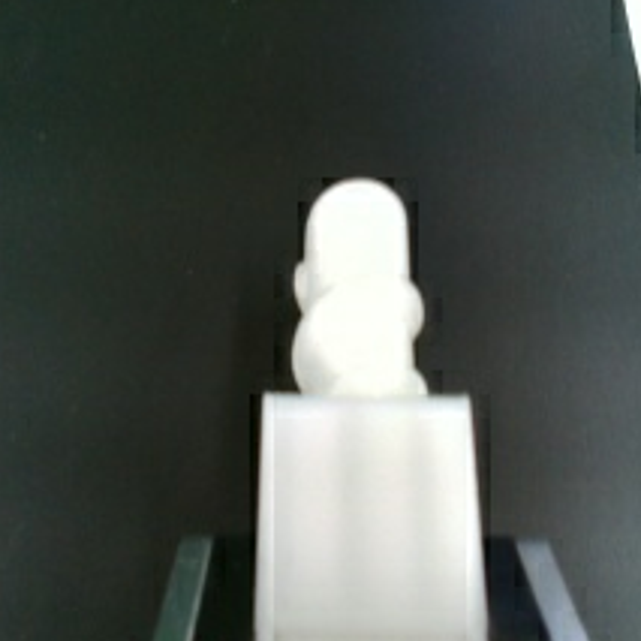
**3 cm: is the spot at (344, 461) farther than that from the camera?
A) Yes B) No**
A

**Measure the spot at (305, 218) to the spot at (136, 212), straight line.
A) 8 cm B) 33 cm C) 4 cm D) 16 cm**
C

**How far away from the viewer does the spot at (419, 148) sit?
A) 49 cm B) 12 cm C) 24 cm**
B

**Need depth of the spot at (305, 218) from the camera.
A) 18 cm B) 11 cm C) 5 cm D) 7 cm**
B

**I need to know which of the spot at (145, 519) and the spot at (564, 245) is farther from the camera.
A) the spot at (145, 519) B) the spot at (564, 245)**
B

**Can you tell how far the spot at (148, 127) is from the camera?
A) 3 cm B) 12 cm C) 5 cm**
B

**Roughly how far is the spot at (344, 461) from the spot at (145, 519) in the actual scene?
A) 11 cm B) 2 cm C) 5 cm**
C

